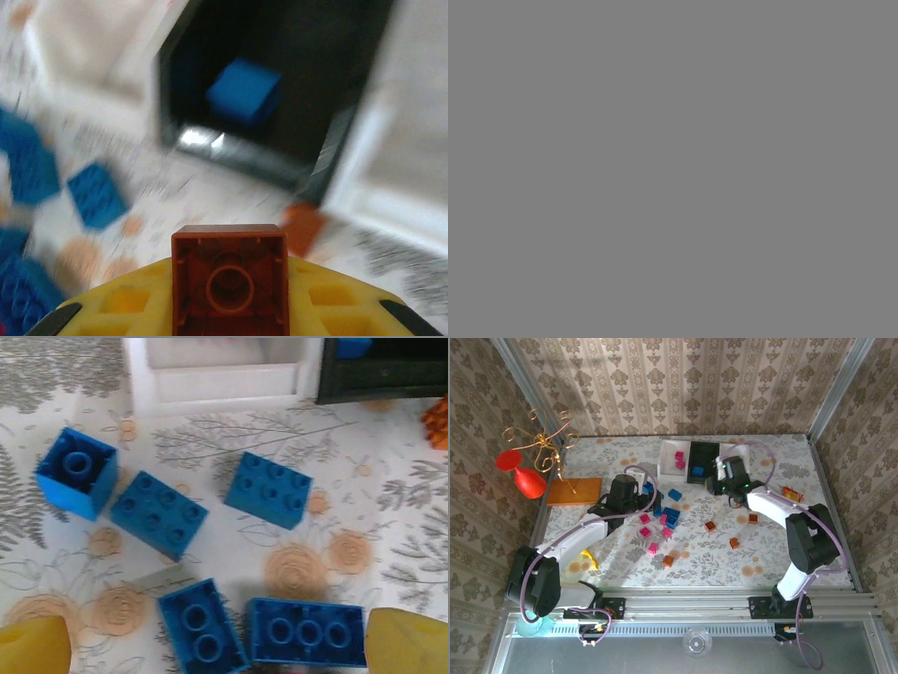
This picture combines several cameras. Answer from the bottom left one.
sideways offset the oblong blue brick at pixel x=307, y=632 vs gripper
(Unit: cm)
5.0 cm to the right
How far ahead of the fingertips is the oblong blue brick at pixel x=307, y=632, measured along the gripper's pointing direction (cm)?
9.5 cm
